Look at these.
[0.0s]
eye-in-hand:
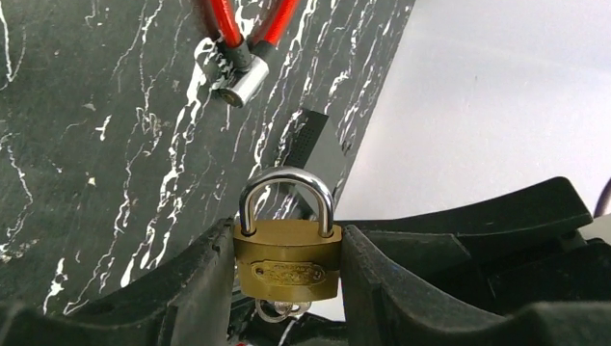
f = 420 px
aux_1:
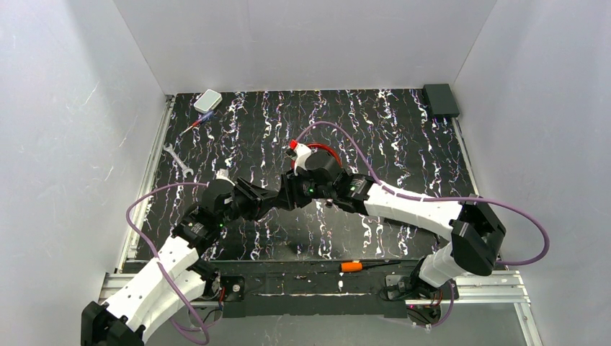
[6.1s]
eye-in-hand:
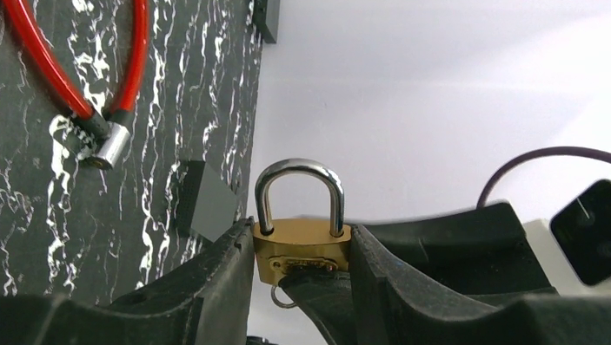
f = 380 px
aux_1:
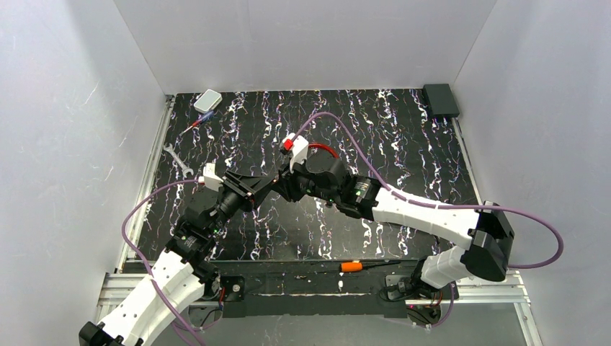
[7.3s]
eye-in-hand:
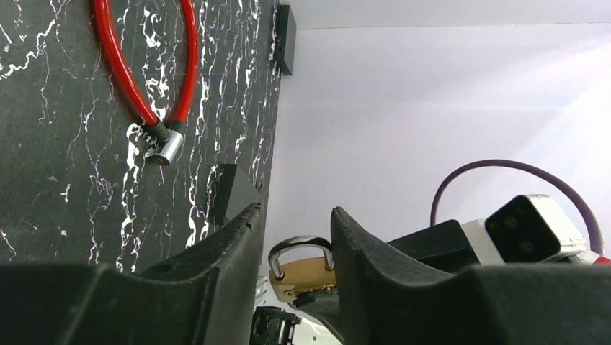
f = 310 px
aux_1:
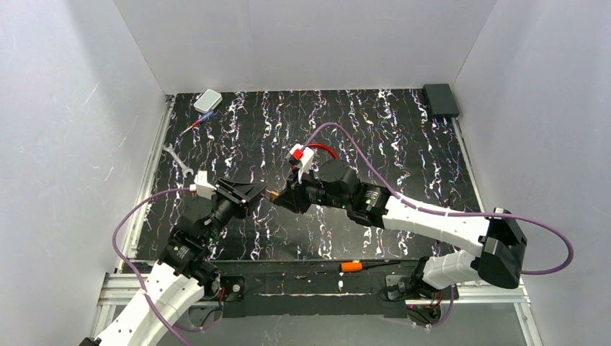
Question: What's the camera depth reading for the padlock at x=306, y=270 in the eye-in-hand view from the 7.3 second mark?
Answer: 16.2 centimetres

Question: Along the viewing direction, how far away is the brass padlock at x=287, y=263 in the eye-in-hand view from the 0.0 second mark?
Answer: 13.9 centimetres

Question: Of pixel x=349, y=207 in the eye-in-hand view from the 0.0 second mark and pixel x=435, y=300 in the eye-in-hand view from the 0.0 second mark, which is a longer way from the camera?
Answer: Pixel x=349, y=207 in the eye-in-hand view from the 0.0 second mark

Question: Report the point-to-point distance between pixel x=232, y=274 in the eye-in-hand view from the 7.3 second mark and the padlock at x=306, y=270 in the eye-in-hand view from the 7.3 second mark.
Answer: 8.8 centimetres

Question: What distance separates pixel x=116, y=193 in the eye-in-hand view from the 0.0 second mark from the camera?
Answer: 27.8 centimetres

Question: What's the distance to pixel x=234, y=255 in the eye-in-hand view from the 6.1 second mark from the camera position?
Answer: 11.2 centimetres

